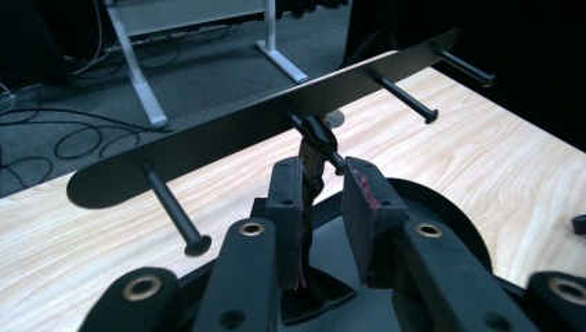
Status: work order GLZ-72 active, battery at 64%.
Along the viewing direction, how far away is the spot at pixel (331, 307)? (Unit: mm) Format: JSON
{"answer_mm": 176}

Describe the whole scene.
A dark gripper reaches over a light wood-grain tabletop, with a round black object beneath its jaws. A long black bar with several protruding pegs stretches across the view. Behind the table are a grey floor with loose cables and the white legs of some furniture.

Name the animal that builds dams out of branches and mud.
The beaver builds dams out of branches and mud.

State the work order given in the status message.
GLZ-72

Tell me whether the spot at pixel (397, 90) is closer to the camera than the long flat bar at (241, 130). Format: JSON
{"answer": false}

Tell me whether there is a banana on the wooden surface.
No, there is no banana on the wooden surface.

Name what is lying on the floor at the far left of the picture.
Black cables

